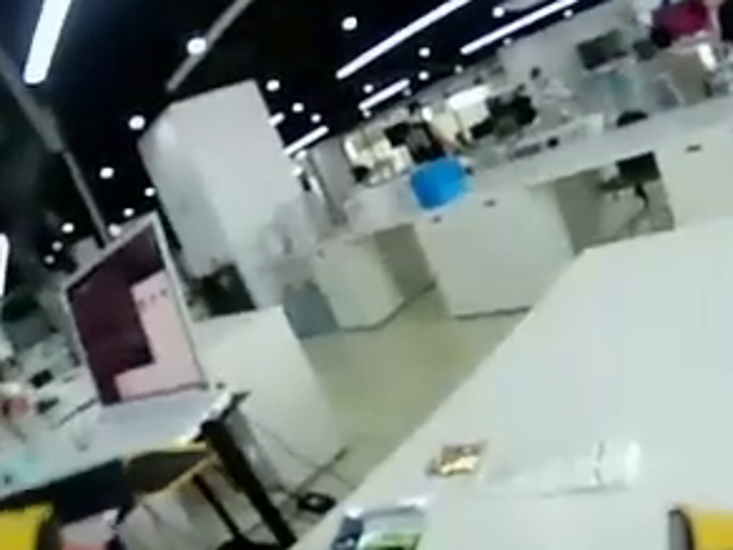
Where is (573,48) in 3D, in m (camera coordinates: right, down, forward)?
(2.301, -2.528, 5.153)

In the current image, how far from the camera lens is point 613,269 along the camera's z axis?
0.96m

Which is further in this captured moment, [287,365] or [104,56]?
[104,56]

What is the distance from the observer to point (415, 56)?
523.5cm

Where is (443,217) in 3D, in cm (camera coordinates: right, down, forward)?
(44.4, -33.7, 302.5)

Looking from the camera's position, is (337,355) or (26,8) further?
(337,355)

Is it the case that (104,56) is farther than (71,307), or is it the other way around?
(104,56)

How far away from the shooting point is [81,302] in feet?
2.49

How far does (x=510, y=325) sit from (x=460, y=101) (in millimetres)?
2963

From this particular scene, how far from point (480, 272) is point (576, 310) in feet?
7.10

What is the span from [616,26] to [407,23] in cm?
233.0

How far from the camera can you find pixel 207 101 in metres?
4.58

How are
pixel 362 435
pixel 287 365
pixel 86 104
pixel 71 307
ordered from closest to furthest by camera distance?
1. pixel 71 307
2. pixel 287 365
3. pixel 362 435
4. pixel 86 104

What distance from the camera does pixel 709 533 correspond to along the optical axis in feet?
0.25

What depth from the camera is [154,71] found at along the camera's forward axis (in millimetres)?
3946

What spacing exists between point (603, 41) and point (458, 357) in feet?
14.10

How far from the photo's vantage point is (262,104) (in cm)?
493.2

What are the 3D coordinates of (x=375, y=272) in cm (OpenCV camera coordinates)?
(6.6, -2.0, 397.1)

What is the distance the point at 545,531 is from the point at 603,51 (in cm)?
582.4

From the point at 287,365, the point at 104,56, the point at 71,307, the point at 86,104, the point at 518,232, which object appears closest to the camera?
the point at 71,307

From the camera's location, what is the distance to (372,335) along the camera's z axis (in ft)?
12.46

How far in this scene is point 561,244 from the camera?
9.145 feet

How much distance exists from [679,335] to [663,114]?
2.96 metres
